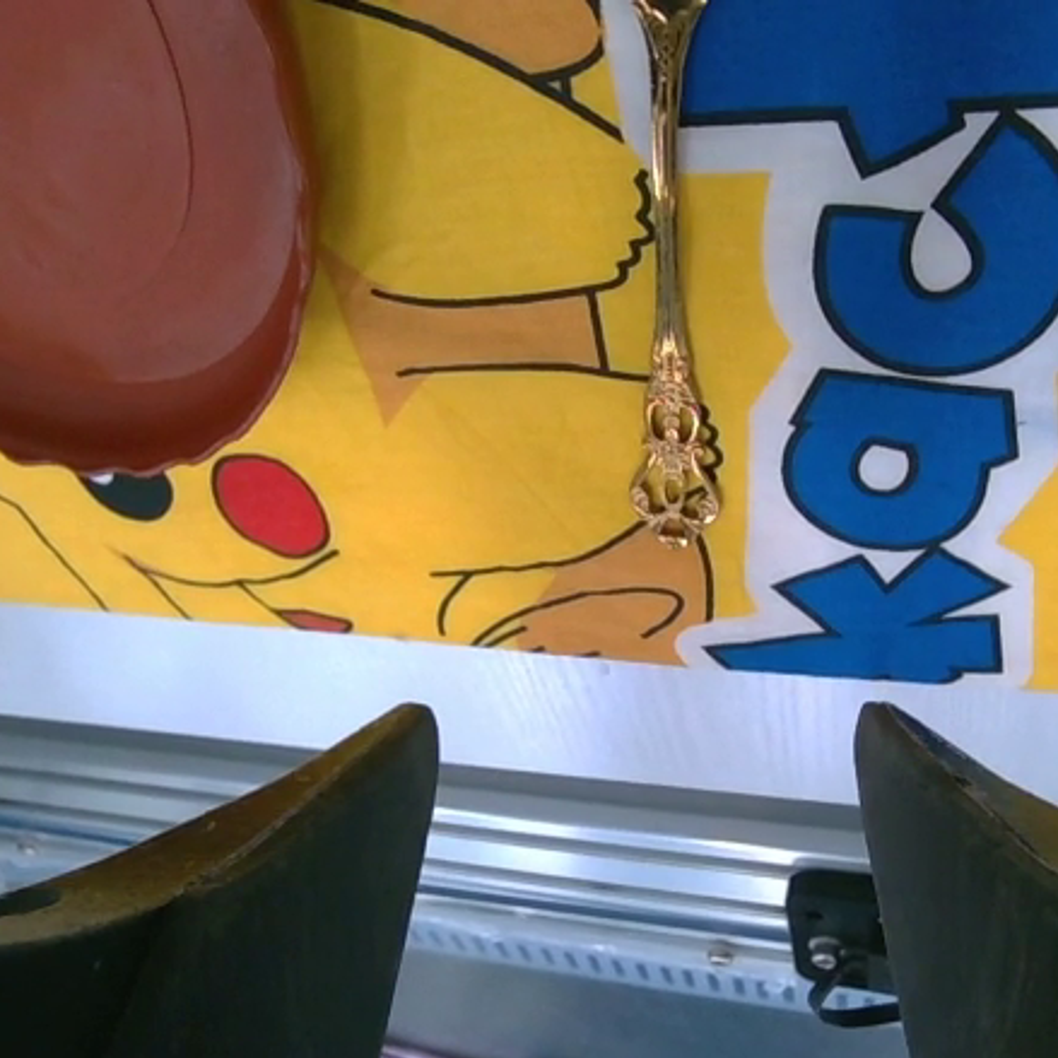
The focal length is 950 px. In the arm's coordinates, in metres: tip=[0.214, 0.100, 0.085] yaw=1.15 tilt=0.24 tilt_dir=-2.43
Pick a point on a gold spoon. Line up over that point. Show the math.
Gold spoon: pixel (676, 495)
Going straight down, the gripper lands at: (724, 446)
Gap right in the image ≈ -0.010 m
Gap up in the image ≈ -0.017 m
Image right, in the arm's axes = (cos(yaw), sin(yaw)) = (cos(1.15), sin(1.15)) = (0.408, 0.913)
Image up, in the arm's axes = (-sin(yaw), cos(yaw)) = (-0.913, 0.408)
Move = gap right * image right + gap up * image up = -0.010 * (0.408, 0.913) + (-0.017) * (-0.913, 0.408) = (0.011, -0.016) m
Goal = tip + move = (0.214, 0.100) + (0.011, -0.016) = (0.225, 0.084) m
Length of the move = sqrt(0.011^2 + (-0.016)^2) = 0.019 m
Lined up to begin with (within 0.02 m)? 0.019 < 0.02, so yes
